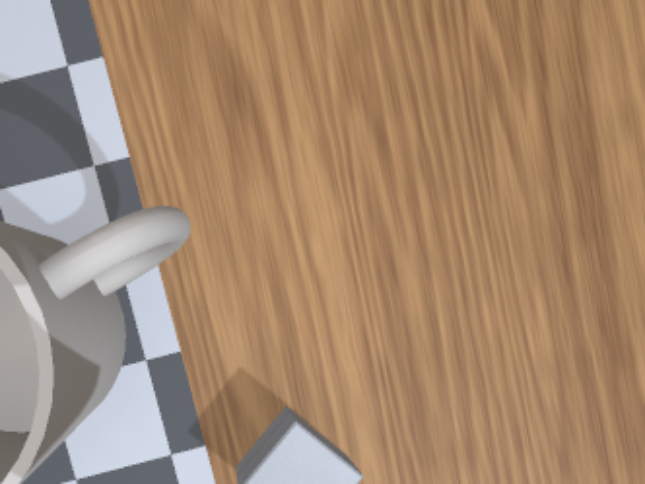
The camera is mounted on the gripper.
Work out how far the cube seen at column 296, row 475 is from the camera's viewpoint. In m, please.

About 0.218 m

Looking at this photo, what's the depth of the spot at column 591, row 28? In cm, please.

About 27.9 cm

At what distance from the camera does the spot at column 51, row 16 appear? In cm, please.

About 24.6 cm

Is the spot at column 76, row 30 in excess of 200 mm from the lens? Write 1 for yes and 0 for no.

1

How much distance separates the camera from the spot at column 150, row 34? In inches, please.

About 9.9 in

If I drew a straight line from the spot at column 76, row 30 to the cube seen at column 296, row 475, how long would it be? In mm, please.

About 181 mm

